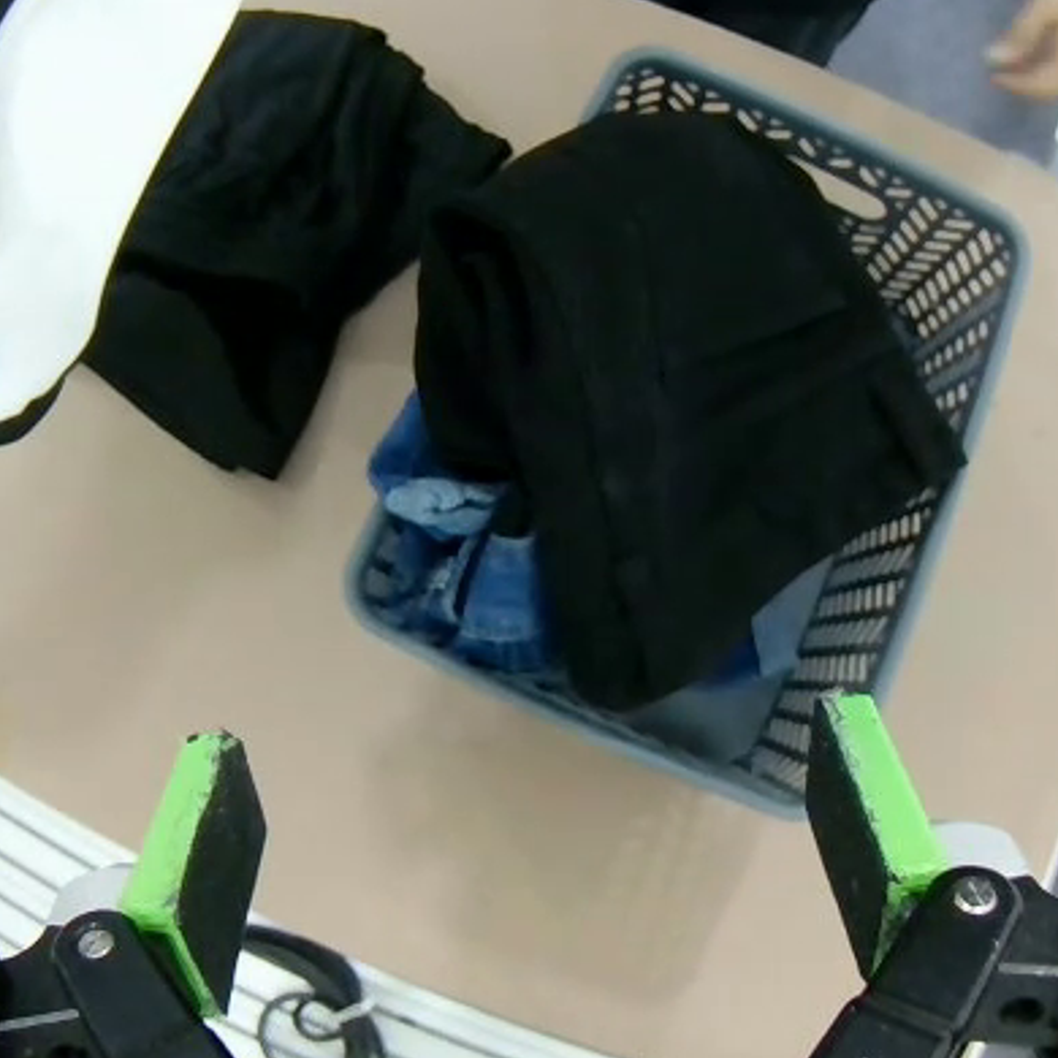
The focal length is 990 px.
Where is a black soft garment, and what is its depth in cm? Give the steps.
Pixel: (660, 348)
Edge pixels: (529, 153), (783, 586)
Size in pixels = √((783 − 529)² + (586 − 153)²) = 502 px
Actual size ≈ 20.0 cm
Distance = focal length × actual size / size in pixels = 990 × 20.0 / 502 = 39.4 cm
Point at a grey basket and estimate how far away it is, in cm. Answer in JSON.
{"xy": [942, 253], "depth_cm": 48.4}
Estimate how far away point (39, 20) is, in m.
0.206
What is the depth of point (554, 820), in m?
0.492
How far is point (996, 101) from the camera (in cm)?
165.0
